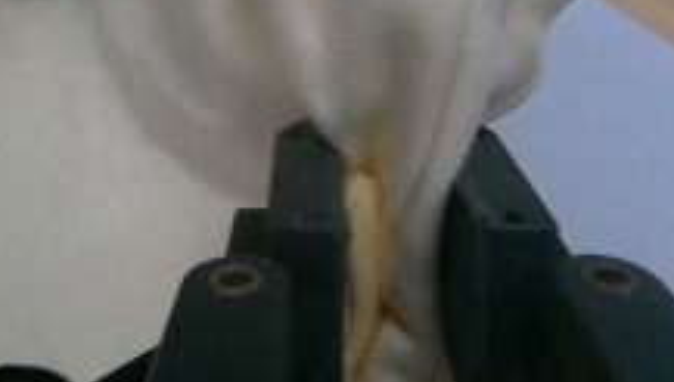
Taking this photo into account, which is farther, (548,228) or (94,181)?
(94,181)

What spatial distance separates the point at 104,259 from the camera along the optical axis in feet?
0.463

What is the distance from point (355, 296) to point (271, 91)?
0.035 m

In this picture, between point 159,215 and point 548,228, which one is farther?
point 159,215

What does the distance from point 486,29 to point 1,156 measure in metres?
0.115

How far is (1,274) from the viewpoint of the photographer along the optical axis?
0.143 meters

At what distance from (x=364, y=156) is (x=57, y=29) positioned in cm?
8.7

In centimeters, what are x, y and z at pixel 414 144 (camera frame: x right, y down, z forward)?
(1.0, -0.6, 8.7)

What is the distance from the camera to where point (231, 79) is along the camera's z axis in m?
0.112

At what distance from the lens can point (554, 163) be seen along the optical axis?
23.3cm

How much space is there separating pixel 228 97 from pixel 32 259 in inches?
2.42

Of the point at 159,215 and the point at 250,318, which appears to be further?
the point at 159,215

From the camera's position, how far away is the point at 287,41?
0.306 ft

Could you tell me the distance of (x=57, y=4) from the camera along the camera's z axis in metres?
0.140

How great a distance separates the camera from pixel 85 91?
145mm

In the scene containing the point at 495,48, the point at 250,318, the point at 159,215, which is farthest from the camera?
the point at 159,215

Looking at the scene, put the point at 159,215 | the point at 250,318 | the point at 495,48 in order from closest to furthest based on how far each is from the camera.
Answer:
the point at 250,318 → the point at 495,48 → the point at 159,215

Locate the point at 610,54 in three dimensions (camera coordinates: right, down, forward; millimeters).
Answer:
(104, -52, 255)

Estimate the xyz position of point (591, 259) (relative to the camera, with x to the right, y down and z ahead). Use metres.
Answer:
(0.027, 0.007, 0.074)

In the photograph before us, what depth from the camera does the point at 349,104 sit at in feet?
0.298

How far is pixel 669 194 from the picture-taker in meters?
0.227

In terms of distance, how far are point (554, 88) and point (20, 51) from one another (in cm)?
18.1

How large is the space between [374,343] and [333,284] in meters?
0.022
